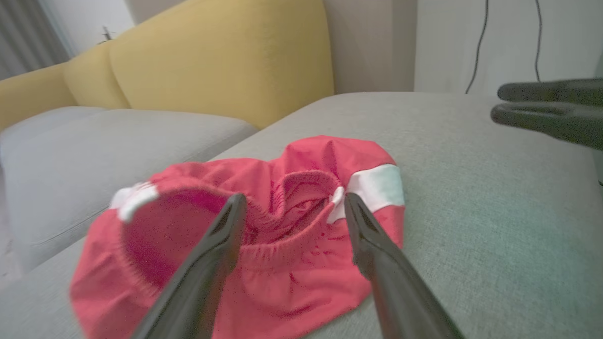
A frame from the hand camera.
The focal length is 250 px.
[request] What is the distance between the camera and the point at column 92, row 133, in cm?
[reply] Estimated at 77.2 cm.
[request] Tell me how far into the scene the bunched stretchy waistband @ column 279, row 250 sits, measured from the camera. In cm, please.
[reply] That's 15.1 cm.
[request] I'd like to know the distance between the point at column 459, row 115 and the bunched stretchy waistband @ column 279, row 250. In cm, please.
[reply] My estimate is 37.5 cm.
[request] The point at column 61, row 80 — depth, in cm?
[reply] It's roughly 194.5 cm from the lens.
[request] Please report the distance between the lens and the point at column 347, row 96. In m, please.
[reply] Roughly 0.606 m.
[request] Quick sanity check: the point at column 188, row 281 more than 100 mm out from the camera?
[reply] No
